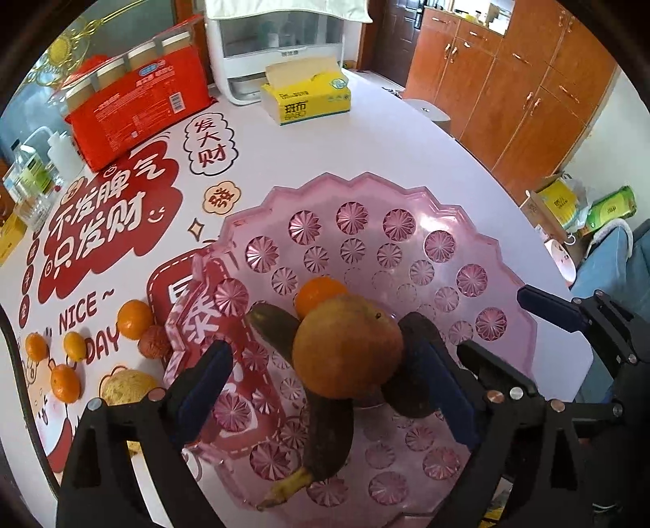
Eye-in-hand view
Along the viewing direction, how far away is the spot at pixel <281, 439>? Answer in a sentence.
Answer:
It's 145 mm away.
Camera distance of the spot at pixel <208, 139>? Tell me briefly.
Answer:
Around 329 mm.
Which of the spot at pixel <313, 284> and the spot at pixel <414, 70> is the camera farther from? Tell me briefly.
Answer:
Looks like the spot at pixel <414, 70>.
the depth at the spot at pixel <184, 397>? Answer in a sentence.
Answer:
The camera is 70 mm from the spot at pixel <184, 397>.
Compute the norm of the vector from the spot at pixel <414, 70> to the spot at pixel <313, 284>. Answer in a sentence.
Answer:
My estimate is 2166 mm.
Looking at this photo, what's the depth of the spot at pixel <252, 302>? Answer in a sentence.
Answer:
The depth is 187 mm.
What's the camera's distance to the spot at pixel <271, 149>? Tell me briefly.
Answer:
317 mm.
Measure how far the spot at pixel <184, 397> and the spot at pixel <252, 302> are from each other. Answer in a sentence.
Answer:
My estimate is 119 mm.
